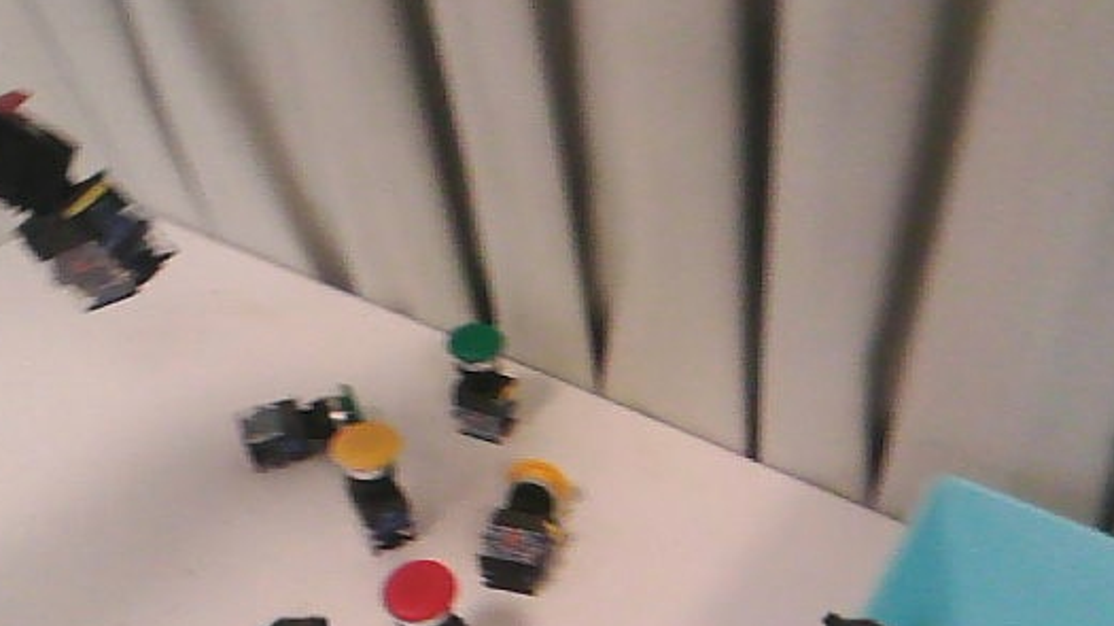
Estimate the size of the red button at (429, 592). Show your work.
Actual size ≈ 3.5 cm
Edge pixels: (385, 592), (455, 592)
Size in the image = 455 - 385 = 70 px
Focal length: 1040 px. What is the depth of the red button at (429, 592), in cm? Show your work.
Depth = focal length × actual size / size in the image = 1040 × 3.5 / 70 = 52.0 cm
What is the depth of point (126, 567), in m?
0.64
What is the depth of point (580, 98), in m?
0.60
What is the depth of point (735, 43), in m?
0.51
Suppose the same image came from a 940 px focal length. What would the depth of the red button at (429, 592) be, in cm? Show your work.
Depth = focal length × actual size / size in the image = 940 × 3.5 / 70 = 47.0 cm
